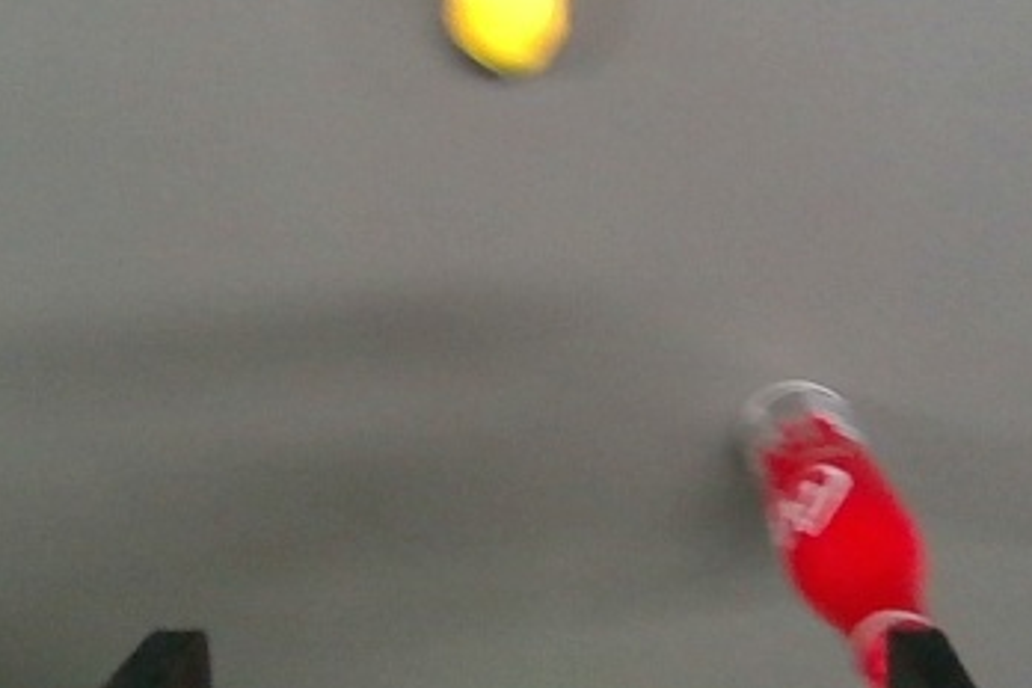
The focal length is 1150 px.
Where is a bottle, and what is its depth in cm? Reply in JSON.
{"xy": [846, 541], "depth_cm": 38.8}
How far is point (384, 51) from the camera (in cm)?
47.1
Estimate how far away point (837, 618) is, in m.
0.378
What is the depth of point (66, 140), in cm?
47.1
